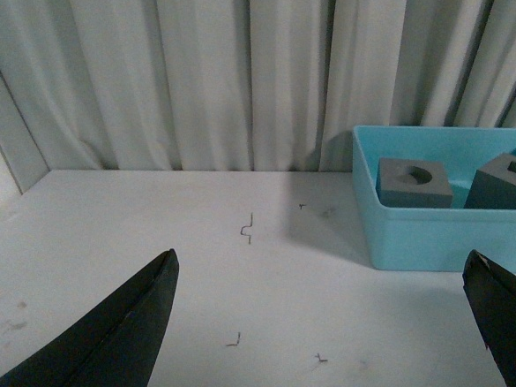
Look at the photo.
Operator: What is the Euclidean distance from the gripper fingertips to the blue box near <407, 239>? Report lengths in millimetres.
Robot: 342 millimetres from the fingertips.
Operator: Looking at the image, is the recessed cube near <407, 183> situated on the gripper's left or right?
Robot: From what I can see, right.
Operator: Tool tip moves 500 millimetres along its heading. Still short of the recessed cube near <407, 183> afterwards? True or false?
Robot: False
